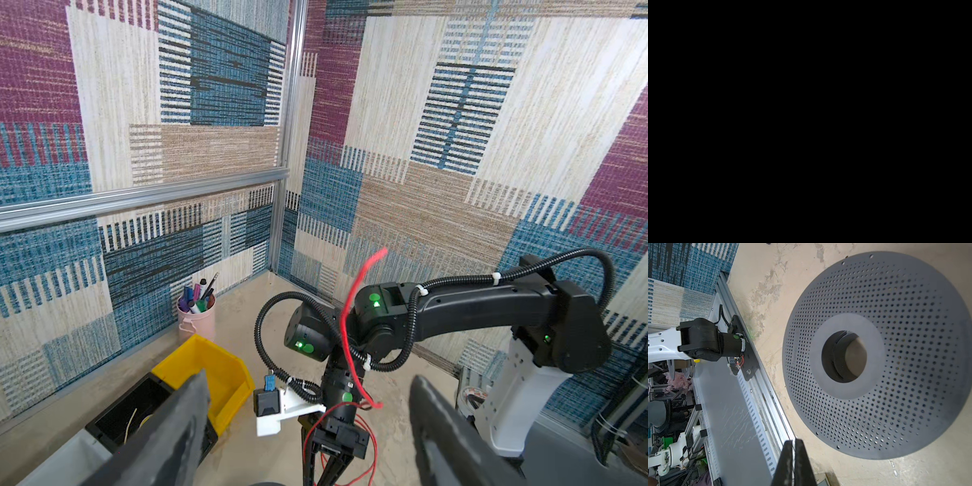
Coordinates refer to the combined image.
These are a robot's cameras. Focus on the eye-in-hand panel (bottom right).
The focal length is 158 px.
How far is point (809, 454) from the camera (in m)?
0.29
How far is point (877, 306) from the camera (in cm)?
14.9
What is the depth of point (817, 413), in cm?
19.9
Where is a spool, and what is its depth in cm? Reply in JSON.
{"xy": [911, 320], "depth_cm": 13.1}
